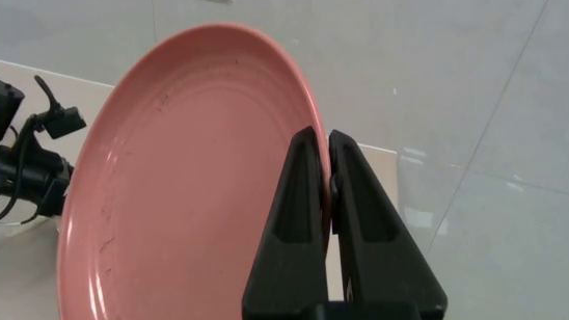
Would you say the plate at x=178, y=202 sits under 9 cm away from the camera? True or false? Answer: False
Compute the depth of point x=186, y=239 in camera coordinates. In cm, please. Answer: 17.3 cm
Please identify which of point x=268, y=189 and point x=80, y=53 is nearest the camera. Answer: Point x=268, y=189
